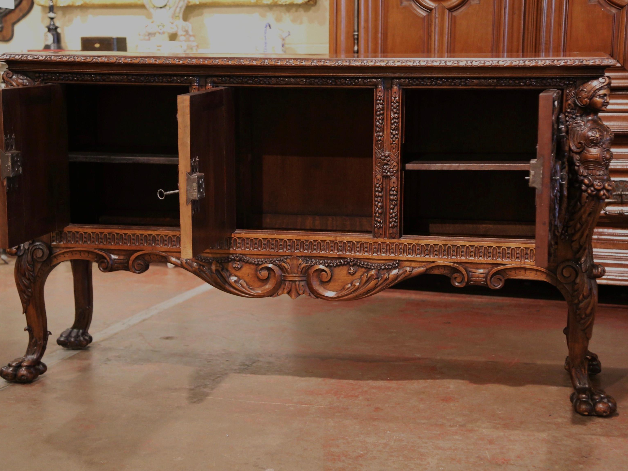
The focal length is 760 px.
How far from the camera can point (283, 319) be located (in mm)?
3801

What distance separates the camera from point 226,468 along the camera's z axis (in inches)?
88.4

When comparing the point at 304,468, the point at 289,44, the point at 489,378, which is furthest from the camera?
the point at 289,44

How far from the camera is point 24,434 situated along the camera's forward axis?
8.12 ft

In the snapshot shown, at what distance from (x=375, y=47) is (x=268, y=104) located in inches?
53.5

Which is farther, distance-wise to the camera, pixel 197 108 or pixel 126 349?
pixel 126 349

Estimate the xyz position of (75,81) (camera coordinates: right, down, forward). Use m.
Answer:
(-0.87, -0.56, 2.75)

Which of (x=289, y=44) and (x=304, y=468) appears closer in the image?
(x=304, y=468)

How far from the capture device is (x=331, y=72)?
2575 millimetres

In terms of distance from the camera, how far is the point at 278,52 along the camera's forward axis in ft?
15.6

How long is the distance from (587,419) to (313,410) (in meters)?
0.94

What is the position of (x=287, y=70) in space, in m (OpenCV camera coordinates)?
(-0.09, -0.56, 2.59)

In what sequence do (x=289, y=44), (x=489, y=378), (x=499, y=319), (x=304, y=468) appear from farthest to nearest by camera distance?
(x=289, y=44), (x=499, y=319), (x=489, y=378), (x=304, y=468)

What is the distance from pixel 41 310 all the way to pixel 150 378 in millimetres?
498

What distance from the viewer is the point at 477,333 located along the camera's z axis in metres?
3.59

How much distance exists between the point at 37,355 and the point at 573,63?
2213 millimetres

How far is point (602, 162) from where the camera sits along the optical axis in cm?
241

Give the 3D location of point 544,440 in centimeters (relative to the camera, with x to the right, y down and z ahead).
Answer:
(74, 66, 246)

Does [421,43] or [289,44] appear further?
[289,44]

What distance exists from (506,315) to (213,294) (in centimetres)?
160

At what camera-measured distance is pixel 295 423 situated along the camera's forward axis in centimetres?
257

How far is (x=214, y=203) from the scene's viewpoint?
103 inches

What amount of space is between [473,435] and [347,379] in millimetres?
640
